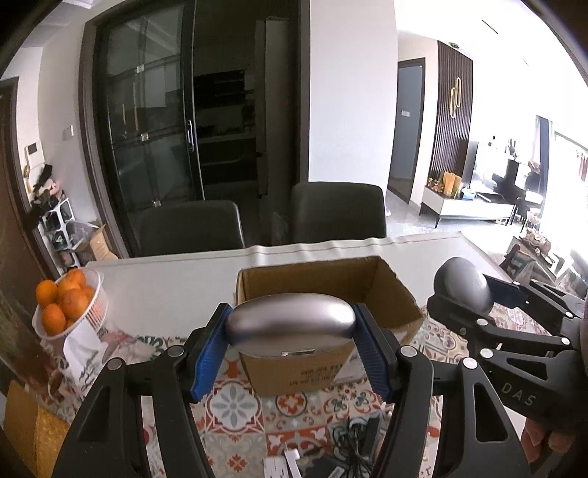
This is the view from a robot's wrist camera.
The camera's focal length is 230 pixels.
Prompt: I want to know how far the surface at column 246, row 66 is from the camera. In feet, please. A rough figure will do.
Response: ~7 ft

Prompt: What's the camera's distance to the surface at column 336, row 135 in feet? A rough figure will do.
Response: ~4 ft

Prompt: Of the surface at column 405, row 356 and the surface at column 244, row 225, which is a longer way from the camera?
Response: the surface at column 244, row 225

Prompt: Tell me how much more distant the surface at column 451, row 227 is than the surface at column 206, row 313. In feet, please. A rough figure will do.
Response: ~6 ft

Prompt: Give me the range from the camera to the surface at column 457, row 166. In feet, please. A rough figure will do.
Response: ~7 ft

